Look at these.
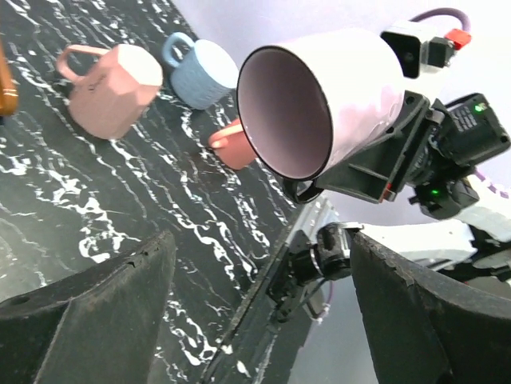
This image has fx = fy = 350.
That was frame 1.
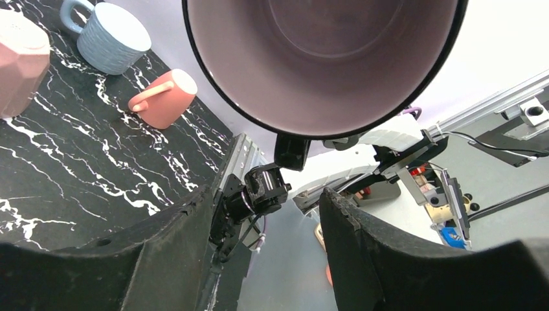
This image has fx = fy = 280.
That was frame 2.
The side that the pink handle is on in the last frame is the left.
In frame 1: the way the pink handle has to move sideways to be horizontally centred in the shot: right.
